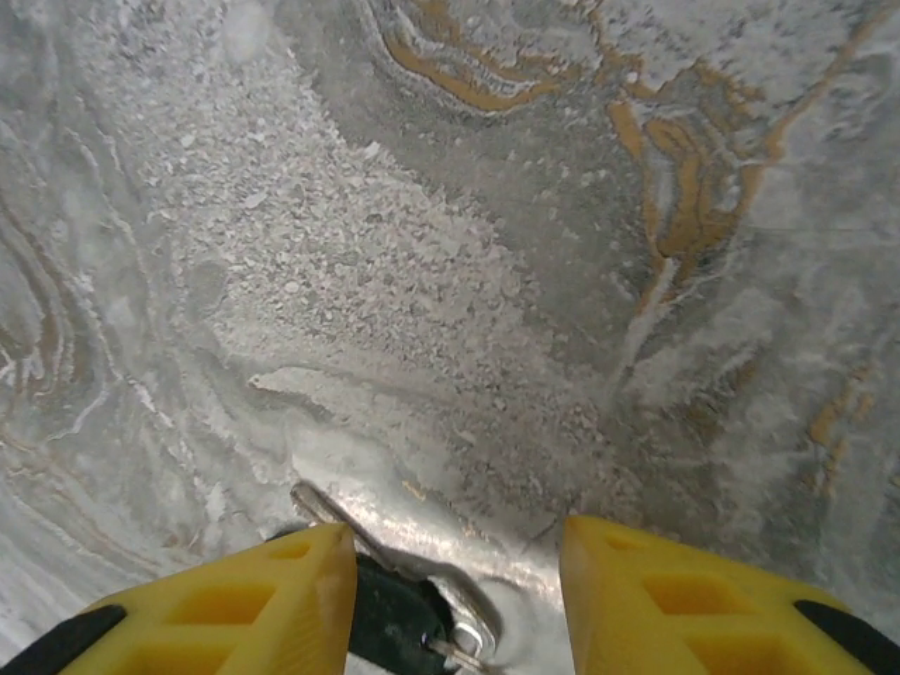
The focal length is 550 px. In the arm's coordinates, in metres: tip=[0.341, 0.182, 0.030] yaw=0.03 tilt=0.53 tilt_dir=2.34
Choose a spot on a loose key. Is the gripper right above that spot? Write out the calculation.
Loose key: at (397, 619)
Spot straight below the gripper: (483, 516)
Gap right in the picture ≈ -0.018 m
Gap up in the picture ≈ -0.023 m
Picture right, in the arm's axes = (cos(yaw), sin(yaw)) = (cos(0.03), sin(0.03)) = (1.000, 0.030)
Picture up, in the arm's axes = (-sin(yaw), cos(yaw)) = (-0.030, 1.000)
Move = gap right × picture right + gap up × picture up = -0.018 × (1.000, 0.030) + (-0.023) × (-0.030, 1.000) = (-0.017, -0.024) m
Target = tip + move = (0.341, 0.182) + (-0.017, -0.024) = (0.324, 0.158) m
Length of the move = √((-0.017)² + (-0.024)²) = 0.029 m
Lined up (within 0.02 m)? 0.029 ≥ 0.02, so no
